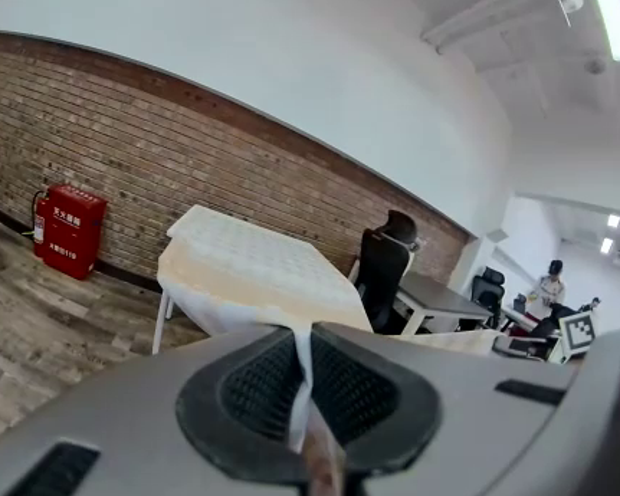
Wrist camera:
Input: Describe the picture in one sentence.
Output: A gripper holds part of a white cloth that stretches over a table in an office with a brick wall, a red fire extinguisher box, desks and black chairs.
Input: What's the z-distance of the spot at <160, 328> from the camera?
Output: 91cm.
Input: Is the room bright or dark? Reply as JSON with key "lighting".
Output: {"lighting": "bright"}
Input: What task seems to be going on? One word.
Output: Gripping
